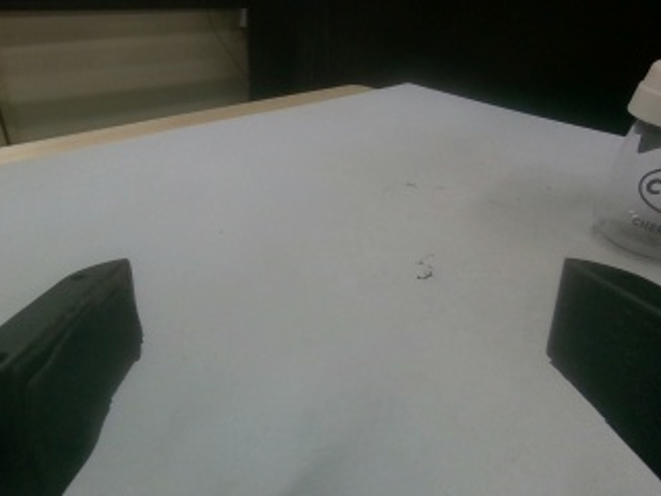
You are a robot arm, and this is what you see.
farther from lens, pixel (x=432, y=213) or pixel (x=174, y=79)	Pixel (x=174, y=79).
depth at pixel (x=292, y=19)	1335 millimetres.
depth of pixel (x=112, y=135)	472 millimetres.
